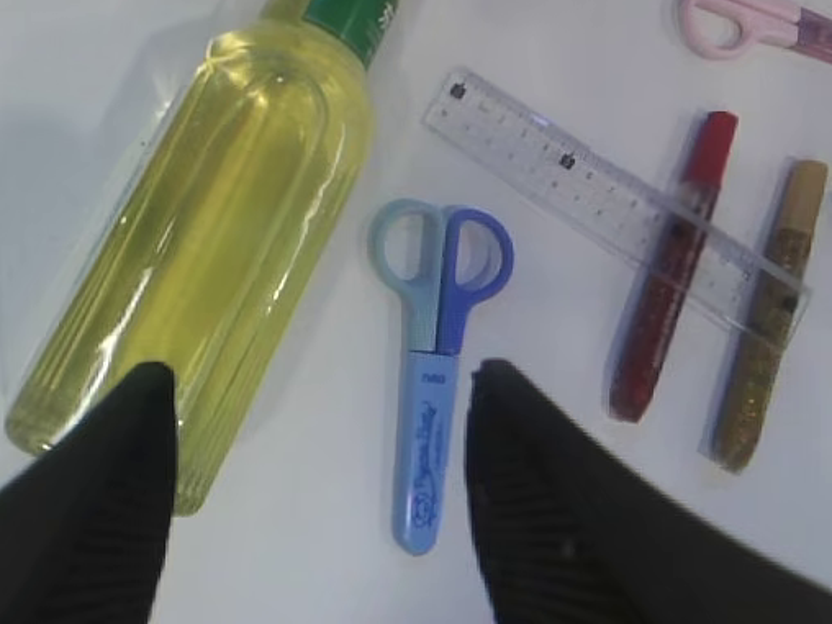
Q1. If something is placed just right of the blue scissors in the picture, is it on the side of the blue scissors that faces the bottle at (x=200, y=267)?
A1. No.

Q2. Horizontally speaking, is the blue scissors between the bottle at (x=200, y=267) and the left edge of the image?
A2. No.

